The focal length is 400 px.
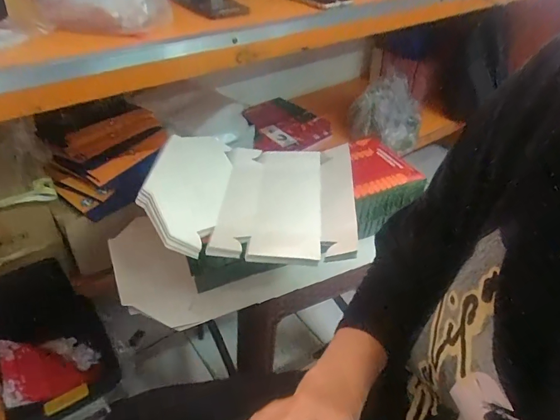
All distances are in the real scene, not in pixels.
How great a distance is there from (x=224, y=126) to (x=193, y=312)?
2.197ft

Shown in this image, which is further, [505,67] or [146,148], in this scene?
[505,67]

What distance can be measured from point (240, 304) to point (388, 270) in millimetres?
346

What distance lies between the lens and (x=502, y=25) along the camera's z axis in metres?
1.35

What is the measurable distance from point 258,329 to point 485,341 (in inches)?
19.59

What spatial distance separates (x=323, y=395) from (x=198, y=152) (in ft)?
1.92

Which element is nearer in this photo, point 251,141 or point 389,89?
point 251,141

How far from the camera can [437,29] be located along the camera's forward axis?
1.37 metres

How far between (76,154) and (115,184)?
0.10 metres

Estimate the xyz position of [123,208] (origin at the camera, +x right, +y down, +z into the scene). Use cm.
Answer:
(-33.9, -0.4, 87.6)

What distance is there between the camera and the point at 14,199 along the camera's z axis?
767 mm

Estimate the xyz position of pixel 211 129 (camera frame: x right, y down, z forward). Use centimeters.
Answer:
(-19.5, -22.9, 114.7)

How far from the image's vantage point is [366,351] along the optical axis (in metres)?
0.33

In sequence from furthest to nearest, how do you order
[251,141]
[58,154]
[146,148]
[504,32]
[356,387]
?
[504,32] → [251,141] → [146,148] → [58,154] → [356,387]

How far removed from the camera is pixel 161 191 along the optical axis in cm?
64.9

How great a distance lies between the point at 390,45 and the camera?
1.40 metres

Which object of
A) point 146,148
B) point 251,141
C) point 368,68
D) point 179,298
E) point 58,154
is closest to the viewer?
point 179,298

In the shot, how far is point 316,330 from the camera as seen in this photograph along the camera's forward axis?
1141 millimetres

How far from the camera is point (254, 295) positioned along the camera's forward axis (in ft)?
2.26

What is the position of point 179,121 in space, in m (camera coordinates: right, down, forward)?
(-0.315, -0.279, 1.264)

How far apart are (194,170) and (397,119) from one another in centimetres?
87.5

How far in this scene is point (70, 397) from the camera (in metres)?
0.72
